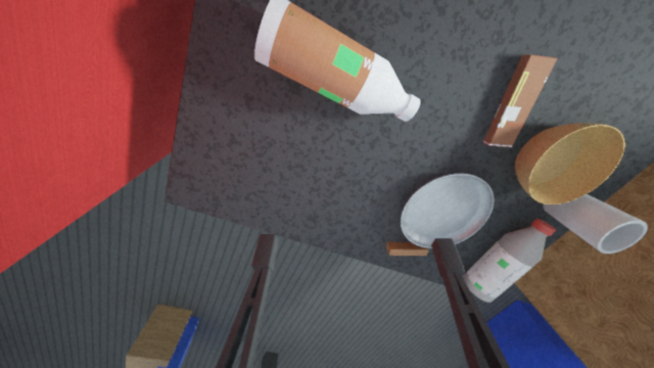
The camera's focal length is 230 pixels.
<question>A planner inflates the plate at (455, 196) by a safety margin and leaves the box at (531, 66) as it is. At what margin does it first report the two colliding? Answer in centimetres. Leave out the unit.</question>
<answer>4.8</answer>
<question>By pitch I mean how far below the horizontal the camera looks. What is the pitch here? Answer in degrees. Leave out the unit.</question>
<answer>60</answer>
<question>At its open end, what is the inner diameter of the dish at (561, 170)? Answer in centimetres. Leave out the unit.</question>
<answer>12.2</answer>
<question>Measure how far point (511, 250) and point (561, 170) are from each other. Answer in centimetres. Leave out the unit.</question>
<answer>15.6</answer>
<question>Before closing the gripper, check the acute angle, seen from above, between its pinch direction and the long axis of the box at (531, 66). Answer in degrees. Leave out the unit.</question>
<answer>84</answer>
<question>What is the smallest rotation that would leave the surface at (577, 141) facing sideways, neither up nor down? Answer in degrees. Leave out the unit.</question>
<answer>88</answer>
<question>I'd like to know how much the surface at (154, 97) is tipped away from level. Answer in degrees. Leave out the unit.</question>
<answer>90</answer>
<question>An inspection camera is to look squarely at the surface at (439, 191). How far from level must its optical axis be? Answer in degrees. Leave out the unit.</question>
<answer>90</answer>
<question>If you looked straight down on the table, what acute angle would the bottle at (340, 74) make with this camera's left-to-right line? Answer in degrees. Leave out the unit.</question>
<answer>26</answer>
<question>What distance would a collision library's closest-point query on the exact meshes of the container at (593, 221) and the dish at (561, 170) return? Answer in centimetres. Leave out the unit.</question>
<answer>2.2</answer>
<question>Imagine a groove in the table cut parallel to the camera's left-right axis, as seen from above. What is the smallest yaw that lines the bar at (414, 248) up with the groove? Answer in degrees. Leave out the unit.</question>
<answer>4</answer>
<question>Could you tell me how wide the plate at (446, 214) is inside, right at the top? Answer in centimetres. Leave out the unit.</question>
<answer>15.3</answer>
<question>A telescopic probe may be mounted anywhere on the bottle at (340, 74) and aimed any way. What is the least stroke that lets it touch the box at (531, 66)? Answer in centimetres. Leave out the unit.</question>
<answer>13.4</answer>
